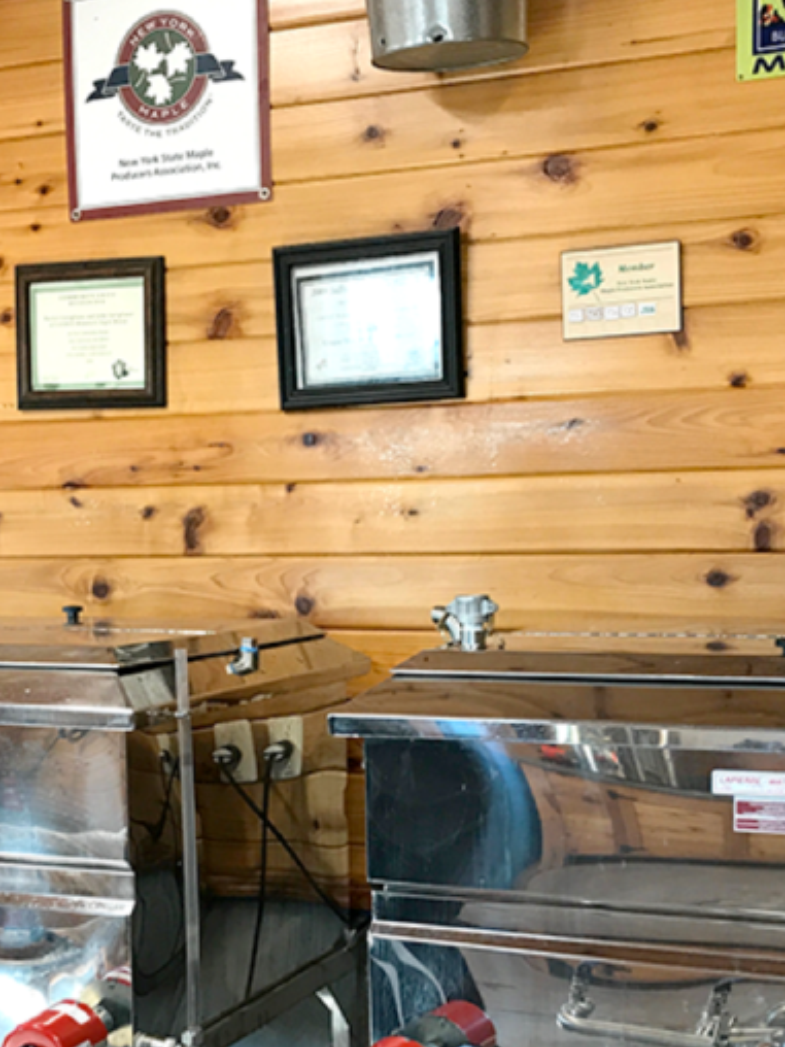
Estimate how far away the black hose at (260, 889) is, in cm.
220.3
